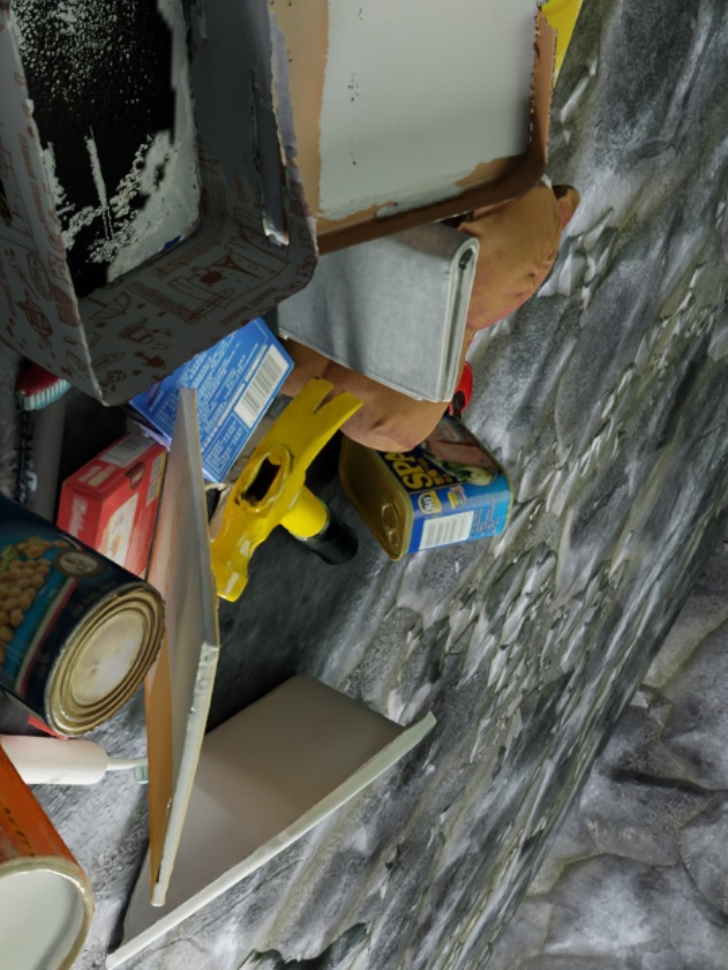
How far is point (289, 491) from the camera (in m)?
0.74
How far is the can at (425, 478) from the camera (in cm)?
85.1
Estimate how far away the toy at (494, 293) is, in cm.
74.2
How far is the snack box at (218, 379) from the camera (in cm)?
64.6
